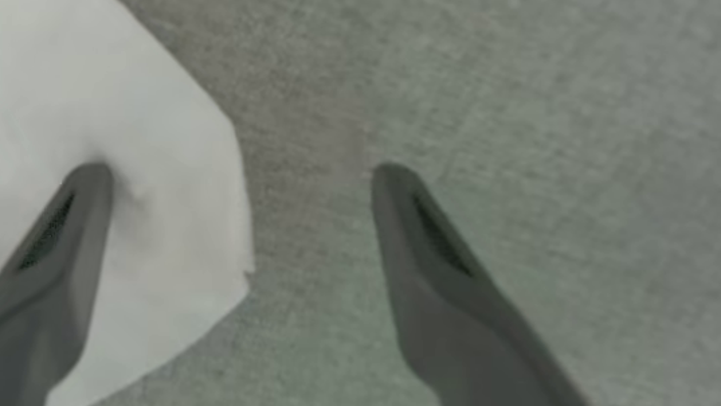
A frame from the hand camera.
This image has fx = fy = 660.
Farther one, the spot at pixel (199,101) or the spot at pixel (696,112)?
The spot at pixel (696,112)
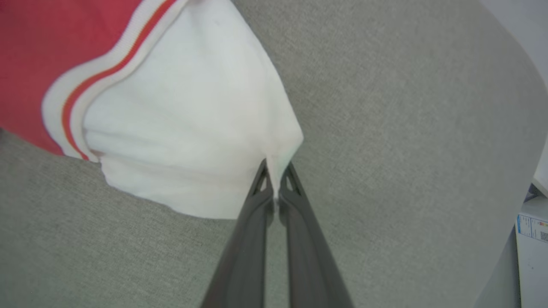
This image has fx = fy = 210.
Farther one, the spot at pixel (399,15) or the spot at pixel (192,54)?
The spot at pixel (399,15)
